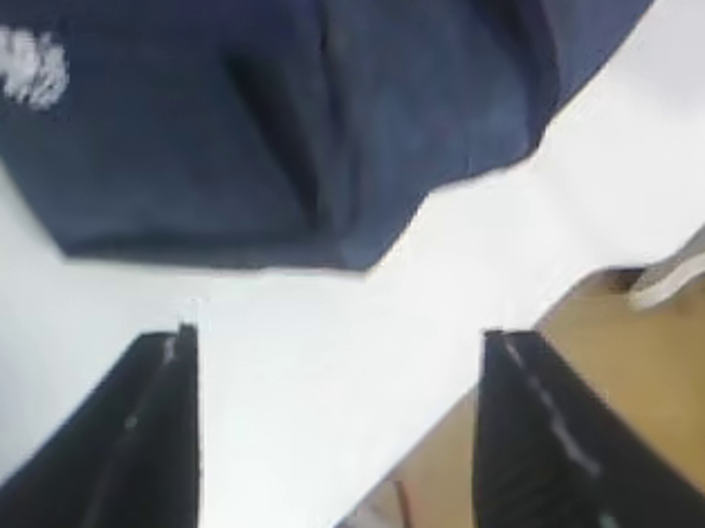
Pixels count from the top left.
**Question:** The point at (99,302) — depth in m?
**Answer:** 0.313

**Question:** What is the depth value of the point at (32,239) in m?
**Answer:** 0.300

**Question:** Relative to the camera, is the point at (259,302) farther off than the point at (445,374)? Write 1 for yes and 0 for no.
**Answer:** 0

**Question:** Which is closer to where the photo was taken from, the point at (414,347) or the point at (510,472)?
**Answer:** point at (510,472)

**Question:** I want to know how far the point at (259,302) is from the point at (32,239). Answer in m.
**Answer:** 0.080

